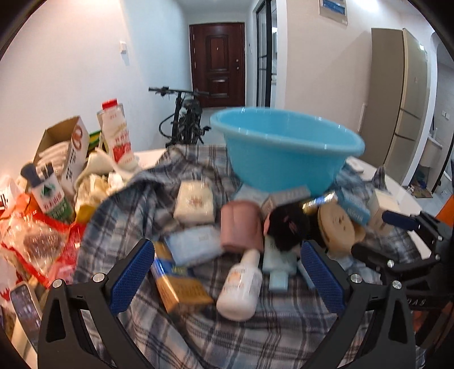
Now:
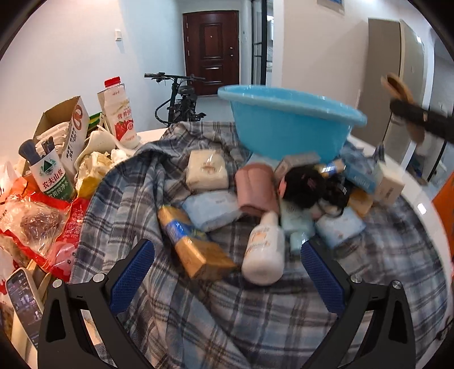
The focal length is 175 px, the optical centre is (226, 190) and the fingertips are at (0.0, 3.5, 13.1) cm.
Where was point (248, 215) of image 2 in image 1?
[231, 252]
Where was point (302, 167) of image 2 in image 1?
[287, 205]
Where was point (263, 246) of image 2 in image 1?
[237, 287]
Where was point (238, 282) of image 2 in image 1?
[215, 314]
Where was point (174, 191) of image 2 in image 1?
[165, 221]
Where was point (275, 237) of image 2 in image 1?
[250, 279]
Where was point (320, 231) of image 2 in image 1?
[301, 270]
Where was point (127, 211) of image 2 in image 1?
[119, 239]
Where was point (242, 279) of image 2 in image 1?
[218, 313]
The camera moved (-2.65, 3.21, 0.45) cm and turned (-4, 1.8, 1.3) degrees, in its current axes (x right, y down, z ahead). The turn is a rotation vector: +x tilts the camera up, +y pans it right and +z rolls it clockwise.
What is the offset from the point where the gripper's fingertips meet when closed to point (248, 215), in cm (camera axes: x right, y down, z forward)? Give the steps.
Match in image 1: (231, 252)
Lens distortion: too large to triangulate
Depth ≈ 21.8 cm
Right of the camera ≈ 2.9 cm
Down from the camera ≈ 3.2 cm
Offset = (right, down, depth) − fingertips = (2.9, 3.2, 21.8) − (0.0, 3.5, 13.1) = (2.9, -0.3, 8.7) cm
If I closed now, would that point be between the fingertips? no
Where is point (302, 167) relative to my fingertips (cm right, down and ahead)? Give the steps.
Match in image 1: (287, 205)
Lens distortion: too large to triangulate
Depth ≈ 20.4 cm
Right of the camera ≈ 9.6 cm
Down from the camera ≈ -2.9 cm
Offset = (right, down, depth) − fingertips = (9.6, -2.9, 20.4) − (0.0, 3.5, 13.1) = (9.6, -6.4, 7.3) cm
If I closed now, would that point be between the fingertips? no
